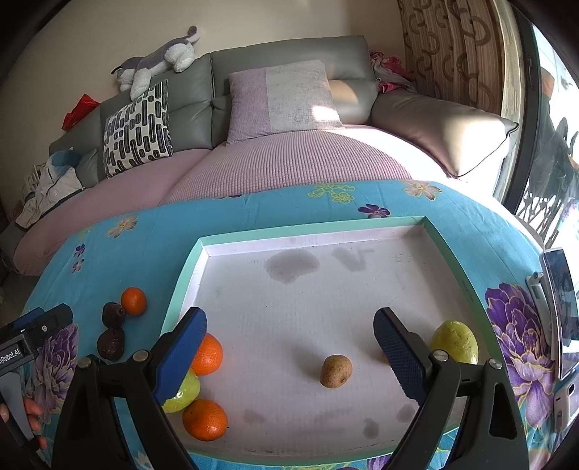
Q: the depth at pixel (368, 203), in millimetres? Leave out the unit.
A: 329
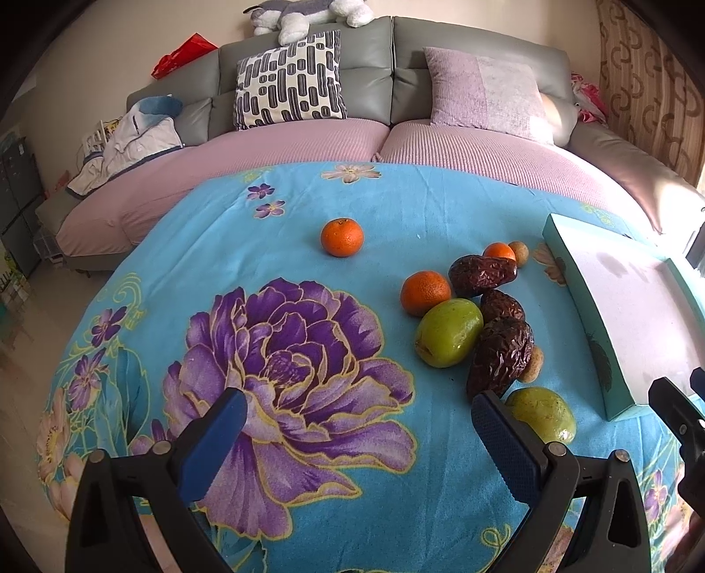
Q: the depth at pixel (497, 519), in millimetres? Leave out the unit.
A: 100
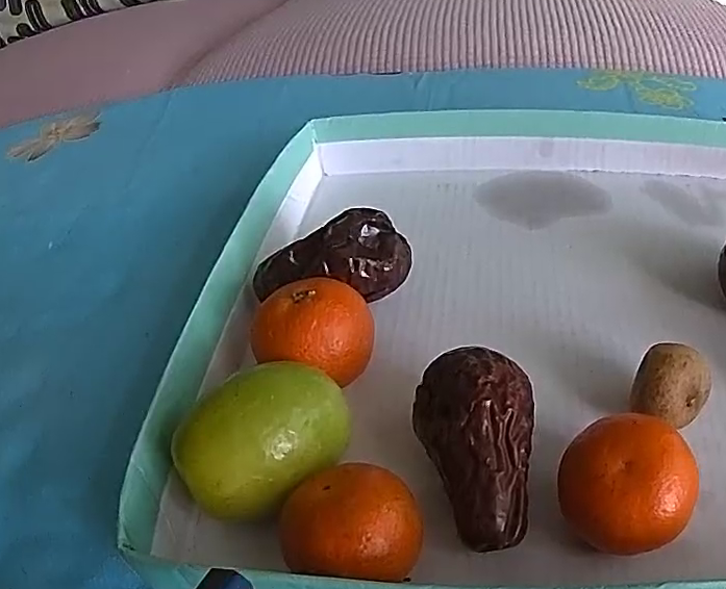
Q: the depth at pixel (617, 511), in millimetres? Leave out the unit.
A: 133
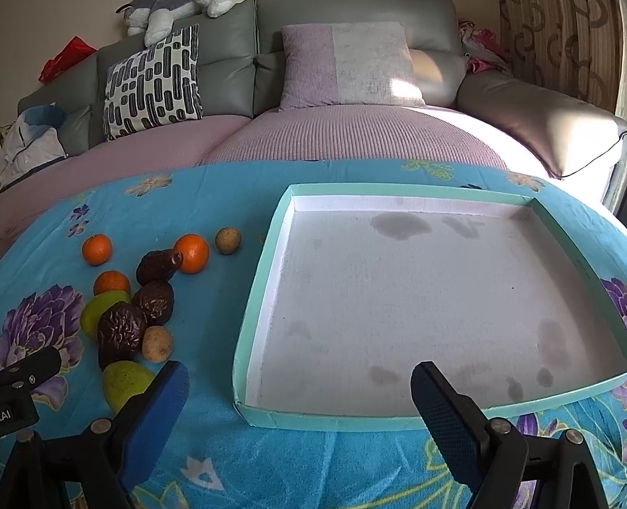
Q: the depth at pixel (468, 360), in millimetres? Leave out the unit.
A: 169
